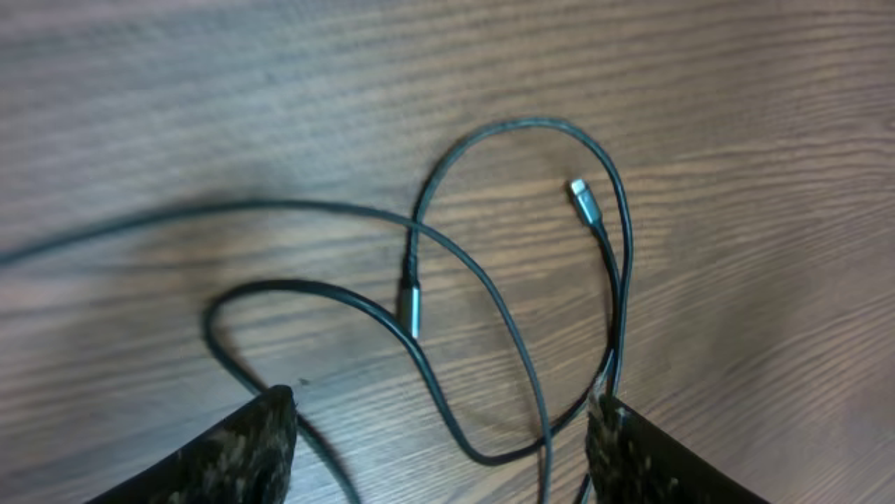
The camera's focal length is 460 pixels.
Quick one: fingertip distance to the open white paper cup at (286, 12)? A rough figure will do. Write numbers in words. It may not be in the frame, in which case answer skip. skip
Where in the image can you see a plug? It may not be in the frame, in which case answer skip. (407, 308)
